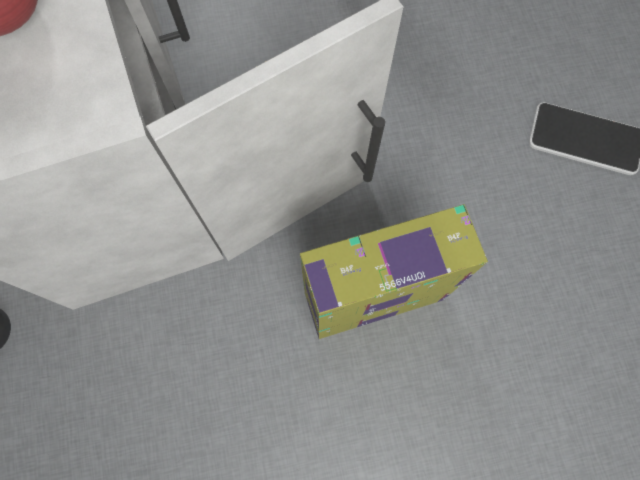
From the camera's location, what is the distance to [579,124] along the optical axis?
77.7 cm

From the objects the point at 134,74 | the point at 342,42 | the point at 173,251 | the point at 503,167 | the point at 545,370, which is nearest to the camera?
the point at 342,42

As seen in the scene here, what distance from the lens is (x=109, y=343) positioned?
2.301ft

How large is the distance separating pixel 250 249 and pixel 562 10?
0.573 metres

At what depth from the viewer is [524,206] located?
752 mm

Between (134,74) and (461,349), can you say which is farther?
(461,349)

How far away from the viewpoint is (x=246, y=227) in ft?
2.159

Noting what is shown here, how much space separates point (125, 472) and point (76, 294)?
21.3 centimetres

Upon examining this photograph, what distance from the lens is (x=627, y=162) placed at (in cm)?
76.1

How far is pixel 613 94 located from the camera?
79.9 centimetres

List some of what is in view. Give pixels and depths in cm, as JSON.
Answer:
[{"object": "box", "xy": [390, 270], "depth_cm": 52.4}]

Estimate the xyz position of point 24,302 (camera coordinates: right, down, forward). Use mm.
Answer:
(-369, 78, 715)

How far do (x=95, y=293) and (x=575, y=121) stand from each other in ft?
2.169

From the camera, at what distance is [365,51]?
1.508 feet

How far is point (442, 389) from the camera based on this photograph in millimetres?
687

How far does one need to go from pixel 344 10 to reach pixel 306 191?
0.330 metres

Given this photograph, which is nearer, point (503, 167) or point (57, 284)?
point (57, 284)

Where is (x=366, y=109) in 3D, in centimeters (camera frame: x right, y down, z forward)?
(4.3, -12.1, 53.3)
